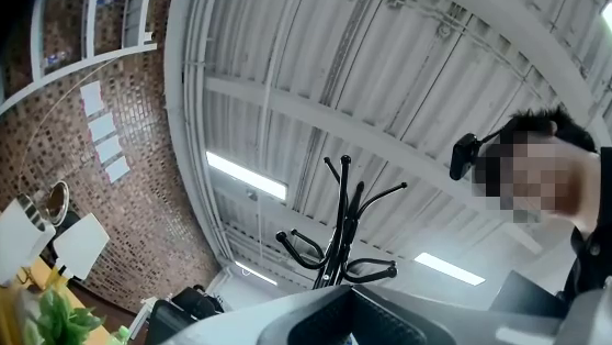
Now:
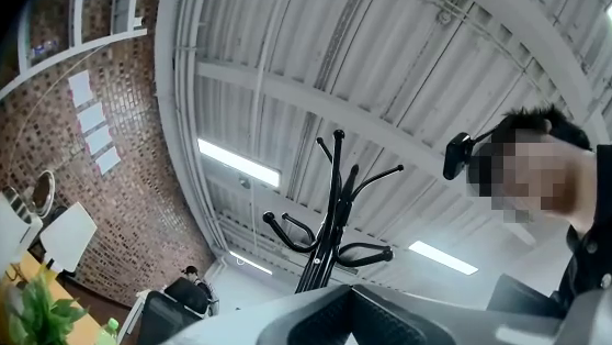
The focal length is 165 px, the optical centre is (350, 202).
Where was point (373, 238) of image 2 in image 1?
[379, 251]
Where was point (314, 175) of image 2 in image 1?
[319, 188]
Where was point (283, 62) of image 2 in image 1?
[289, 78]
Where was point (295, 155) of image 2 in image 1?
[301, 168]
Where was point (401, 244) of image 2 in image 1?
[408, 255]
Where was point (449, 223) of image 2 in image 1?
[454, 234]
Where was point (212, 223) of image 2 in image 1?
[218, 233]
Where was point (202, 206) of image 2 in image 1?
[209, 216]
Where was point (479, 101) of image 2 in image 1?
[481, 112]
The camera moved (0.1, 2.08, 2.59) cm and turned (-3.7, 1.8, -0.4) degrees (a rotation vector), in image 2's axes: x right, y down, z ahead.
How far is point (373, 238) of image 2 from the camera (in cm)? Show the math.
Same point in image 1: (379, 251)
Lens distortion: small
With the camera's turn undone = (379, 251) rotated by (3.7, -1.8, 0.4) degrees = (373, 240)
Shift in y = 240 - 238 = 2 px, too small to triangulate
Depth: about 280.0 cm
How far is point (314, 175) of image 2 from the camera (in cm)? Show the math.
Same point in image 1: (319, 188)
Lens distortion: small
With the camera's turn undone = (319, 188) rotated by (3.7, -1.8, 0.4) degrees = (313, 177)
Shift in y = 177 - 175 = 2 px, too small to triangulate
Depth: about 222.9 cm
